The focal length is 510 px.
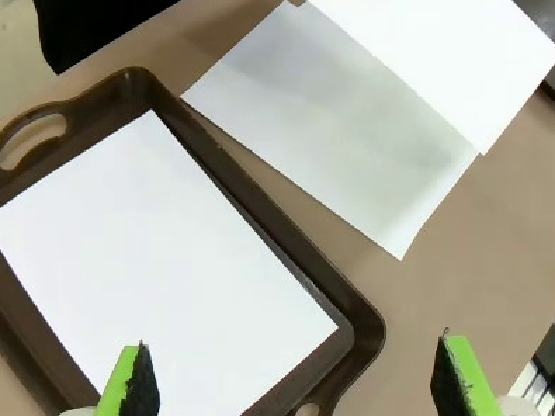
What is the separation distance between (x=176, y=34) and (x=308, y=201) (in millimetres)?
256

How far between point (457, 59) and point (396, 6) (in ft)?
0.250

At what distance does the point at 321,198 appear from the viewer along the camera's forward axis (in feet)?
1.739

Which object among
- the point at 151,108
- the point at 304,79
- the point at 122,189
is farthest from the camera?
the point at 304,79

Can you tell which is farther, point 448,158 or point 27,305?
point 448,158

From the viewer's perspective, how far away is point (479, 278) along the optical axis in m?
0.532

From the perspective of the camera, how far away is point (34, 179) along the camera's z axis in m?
0.471

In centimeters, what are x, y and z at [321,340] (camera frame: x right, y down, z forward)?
(4.1, 12.6, 47.1)

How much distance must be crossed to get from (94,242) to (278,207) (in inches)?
7.09

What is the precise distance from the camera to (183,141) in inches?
20.32

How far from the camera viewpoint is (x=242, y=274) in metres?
0.479

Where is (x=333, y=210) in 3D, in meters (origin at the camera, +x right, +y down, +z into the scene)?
(0.059, 0.002, 0.529)

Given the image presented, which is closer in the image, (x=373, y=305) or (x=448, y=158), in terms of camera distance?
(x=373, y=305)

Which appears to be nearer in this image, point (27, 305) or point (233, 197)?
point (27, 305)

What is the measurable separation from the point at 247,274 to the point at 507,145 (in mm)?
380

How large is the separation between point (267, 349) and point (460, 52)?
0.333 meters

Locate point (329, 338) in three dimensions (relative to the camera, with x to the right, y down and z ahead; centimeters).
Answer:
(5.0, 12.5, 47.4)

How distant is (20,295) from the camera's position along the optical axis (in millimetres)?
430

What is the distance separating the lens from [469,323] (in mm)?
512

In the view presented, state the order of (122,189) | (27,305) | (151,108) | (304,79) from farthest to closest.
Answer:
(304,79)
(151,108)
(122,189)
(27,305)

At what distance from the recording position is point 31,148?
0.482m

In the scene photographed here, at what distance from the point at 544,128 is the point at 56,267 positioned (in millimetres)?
633

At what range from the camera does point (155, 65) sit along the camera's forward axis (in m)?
0.551
